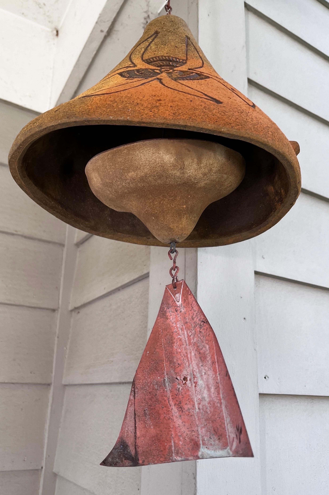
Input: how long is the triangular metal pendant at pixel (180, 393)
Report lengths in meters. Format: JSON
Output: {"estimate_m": 0.121}
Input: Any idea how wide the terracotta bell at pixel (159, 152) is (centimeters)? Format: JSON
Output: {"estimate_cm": 19.8}
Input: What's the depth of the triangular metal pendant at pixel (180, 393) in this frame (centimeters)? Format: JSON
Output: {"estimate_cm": 39.7}
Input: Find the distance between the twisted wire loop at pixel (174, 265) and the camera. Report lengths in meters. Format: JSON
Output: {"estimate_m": 0.446}
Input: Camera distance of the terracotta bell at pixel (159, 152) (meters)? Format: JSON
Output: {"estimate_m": 0.394}
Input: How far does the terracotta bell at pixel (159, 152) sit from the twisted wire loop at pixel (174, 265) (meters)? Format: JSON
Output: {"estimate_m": 0.093}
